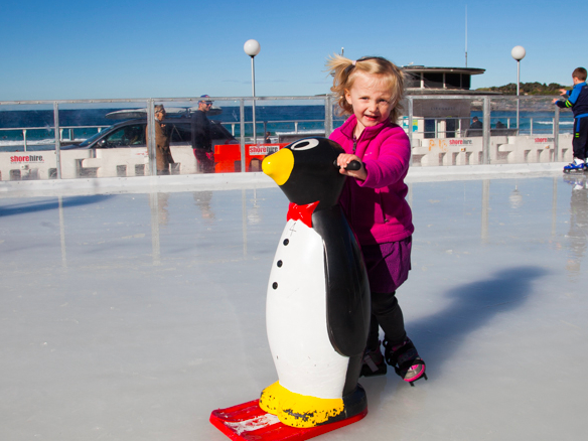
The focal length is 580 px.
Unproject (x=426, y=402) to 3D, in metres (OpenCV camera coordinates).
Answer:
(0.42, 0.58, 1.83)

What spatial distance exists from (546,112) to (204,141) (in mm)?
6274

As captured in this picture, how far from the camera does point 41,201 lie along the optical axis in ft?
23.5

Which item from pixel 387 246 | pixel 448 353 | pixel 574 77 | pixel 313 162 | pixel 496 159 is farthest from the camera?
pixel 496 159

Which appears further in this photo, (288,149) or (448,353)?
(448,353)

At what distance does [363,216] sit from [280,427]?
2.27ft

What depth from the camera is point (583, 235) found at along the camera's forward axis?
4.35m

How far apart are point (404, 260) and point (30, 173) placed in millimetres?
8257

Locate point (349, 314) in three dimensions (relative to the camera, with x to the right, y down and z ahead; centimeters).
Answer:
(16, 26, 160)

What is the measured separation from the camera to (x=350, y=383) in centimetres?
170

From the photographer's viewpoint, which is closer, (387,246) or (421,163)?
(387,246)

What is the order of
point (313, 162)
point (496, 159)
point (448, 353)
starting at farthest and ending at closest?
1. point (496, 159)
2. point (448, 353)
3. point (313, 162)

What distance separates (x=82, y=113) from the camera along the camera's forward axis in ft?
34.1

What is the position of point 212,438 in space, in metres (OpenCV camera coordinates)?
(-0.23, 0.62, 1.64)

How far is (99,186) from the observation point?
8799mm

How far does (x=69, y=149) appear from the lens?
904 cm

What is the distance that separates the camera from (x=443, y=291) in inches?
120

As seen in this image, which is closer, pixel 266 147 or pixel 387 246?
pixel 387 246

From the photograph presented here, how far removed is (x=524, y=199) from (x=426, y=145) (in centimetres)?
417

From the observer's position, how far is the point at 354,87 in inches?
72.0

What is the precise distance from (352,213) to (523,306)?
1.37 m

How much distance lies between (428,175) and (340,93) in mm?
7959

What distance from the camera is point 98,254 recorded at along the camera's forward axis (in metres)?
4.10
